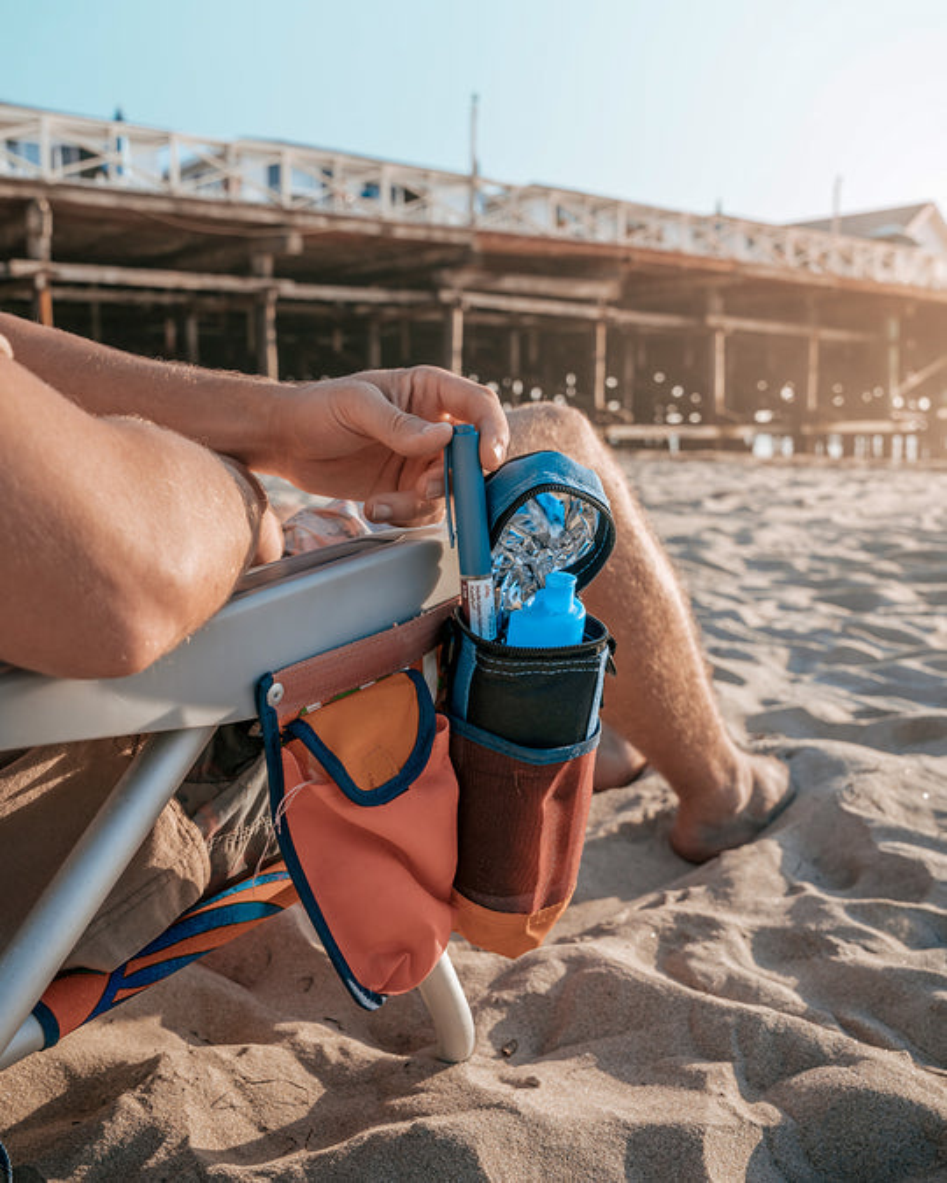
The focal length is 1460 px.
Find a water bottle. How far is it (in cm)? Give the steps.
Location: (549, 616)
Opposite edges: (518, 647), (574, 591)
Size in pixels = √((574 − 518)² + (647 − 591)²) = 79 px
Real size ≈ 4.9 cm
Distance = focal length × real size ÷ size in pixels = 1460 × 4.9 ÷ 79 = 90.6 cm
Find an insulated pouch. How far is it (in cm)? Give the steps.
Location: (367, 821)
Opposite edges: (342, 652), (398, 992)
Size in pixels = √((398 − 342)² + (992 − 652)²) = 345 px
Real size ≈ 21.1 cm
Distance = focal length × real size ÷ size in pixels = 1460 × 21.1 ÷ 345 = 89.3 cm
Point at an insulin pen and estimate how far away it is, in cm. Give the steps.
Location: (472, 531)
Opposite edges: (462, 423), (483, 637)
Size in pixels = √((483 − 462)² + (637 − 423)²) = 215 px
Real size ≈ 13.3 cm
Distance = focal length × real size ÷ size in pixels = 1460 × 13.3 ÷ 215 = 90.3 cm
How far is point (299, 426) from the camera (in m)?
1.04
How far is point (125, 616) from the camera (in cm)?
75.3
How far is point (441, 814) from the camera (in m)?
0.92
